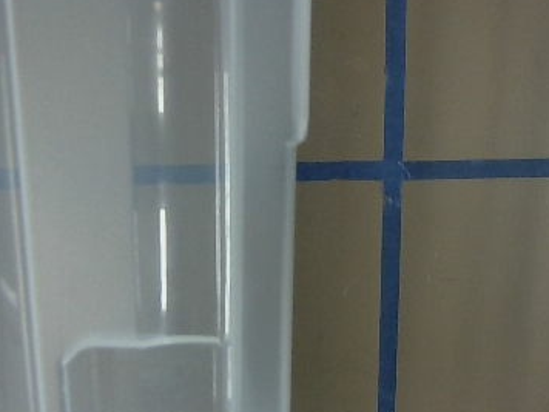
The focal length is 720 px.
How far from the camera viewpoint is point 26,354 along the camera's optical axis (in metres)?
0.39

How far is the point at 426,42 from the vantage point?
33.5cm

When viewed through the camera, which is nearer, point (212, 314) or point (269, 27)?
point (269, 27)

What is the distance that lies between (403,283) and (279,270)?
0.07m

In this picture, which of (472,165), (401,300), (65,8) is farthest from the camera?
(401,300)

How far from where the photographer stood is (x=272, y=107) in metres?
0.35

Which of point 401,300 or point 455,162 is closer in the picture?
point 455,162

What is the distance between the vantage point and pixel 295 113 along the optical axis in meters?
0.35

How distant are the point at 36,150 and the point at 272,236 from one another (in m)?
0.12

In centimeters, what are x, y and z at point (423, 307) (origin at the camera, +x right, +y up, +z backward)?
(7.9, -5.5, -38.0)

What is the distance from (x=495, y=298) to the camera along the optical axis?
1.240 ft

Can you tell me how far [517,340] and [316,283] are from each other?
117 mm

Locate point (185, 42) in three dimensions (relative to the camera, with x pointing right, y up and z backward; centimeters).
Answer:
(-4.1, 7.6, -33.7)

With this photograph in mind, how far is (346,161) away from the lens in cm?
35.4

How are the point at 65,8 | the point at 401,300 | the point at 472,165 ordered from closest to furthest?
the point at 65,8, the point at 472,165, the point at 401,300

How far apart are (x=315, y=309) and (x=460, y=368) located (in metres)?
0.09

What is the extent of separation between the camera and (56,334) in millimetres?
385

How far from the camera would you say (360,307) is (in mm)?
380

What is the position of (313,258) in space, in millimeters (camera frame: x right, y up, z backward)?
(20, -27, -371)

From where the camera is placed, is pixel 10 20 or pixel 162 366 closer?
pixel 10 20

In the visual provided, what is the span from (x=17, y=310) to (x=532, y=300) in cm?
26.7

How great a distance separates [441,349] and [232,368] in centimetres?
11.3

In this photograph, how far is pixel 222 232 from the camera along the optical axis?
367mm
